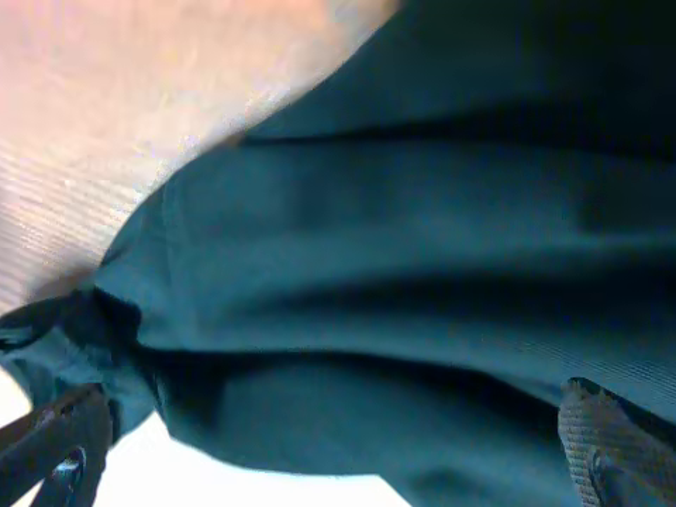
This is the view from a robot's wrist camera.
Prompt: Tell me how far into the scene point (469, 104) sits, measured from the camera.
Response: 14.6 centimetres

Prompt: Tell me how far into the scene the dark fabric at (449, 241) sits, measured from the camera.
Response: 14.8 centimetres

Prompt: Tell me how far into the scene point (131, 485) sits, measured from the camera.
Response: 23.9 centimetres

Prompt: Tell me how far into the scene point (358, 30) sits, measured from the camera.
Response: 15.0 centimetres

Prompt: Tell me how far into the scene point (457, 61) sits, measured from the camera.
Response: 14.1 centimetres

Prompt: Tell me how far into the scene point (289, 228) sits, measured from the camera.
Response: 15.9 centimetres

